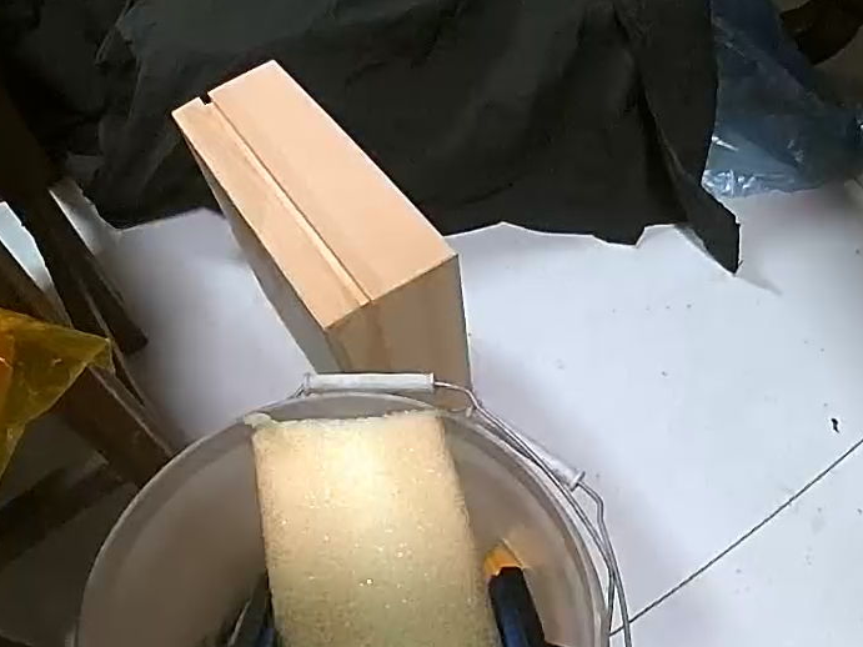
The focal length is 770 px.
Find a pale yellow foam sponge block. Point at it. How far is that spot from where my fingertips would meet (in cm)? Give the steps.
Where the fingertips would meet: at (398, 625), depth: about 12.9 cm
Pale yellow foam sponge block: at (374, 565), depth: about 10.9 cm
Forward = object depth - fingertip depth = 10.9 - 12.9 = -2.0 cm
Right of the fingertips: about -0.4 cm
Down from the fingertips: about -1.5 cm
Straight-line distance = sqrt(forward^2 + right^2 + down^2) = sqrt((-2.0)^2 + (-0.4)^2 + (-1.5)^2) = 2.5 cm
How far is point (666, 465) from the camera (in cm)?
59.0
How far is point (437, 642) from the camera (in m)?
0.101
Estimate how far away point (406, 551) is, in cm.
10.9
